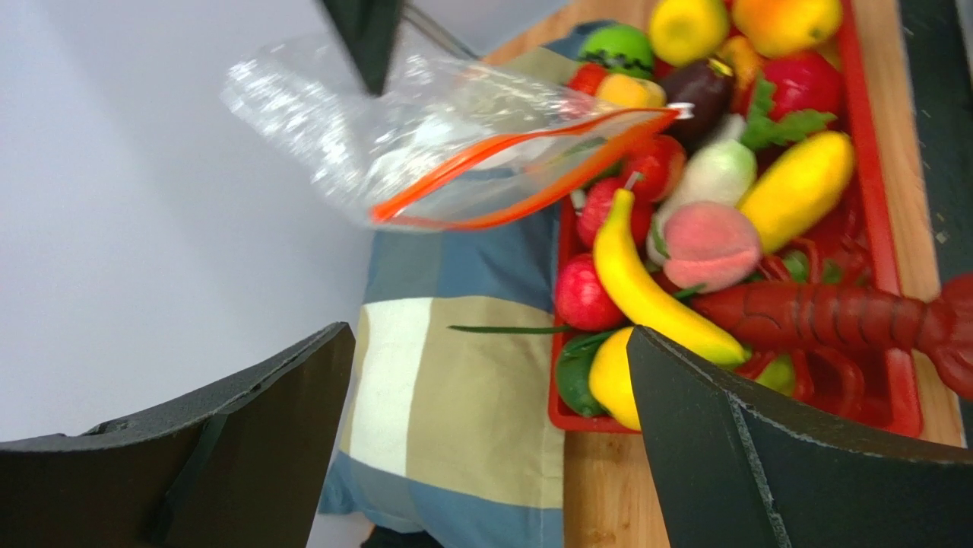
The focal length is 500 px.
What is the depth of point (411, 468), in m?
0.52
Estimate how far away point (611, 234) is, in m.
0.43
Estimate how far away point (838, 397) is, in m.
0.33
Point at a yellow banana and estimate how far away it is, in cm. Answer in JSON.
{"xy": [654, 309], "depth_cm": 40.2}
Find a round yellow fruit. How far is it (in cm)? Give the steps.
Location: (704, 33)
Endpoints: (648, 33), (728, 33)
Span in pixels = 728 - 648 = 80 px
Actual span ~ 7.6 cm
Depth = focal length * actual span / span in pixels = 500 * 7.6 / 80 = 47.5 cm
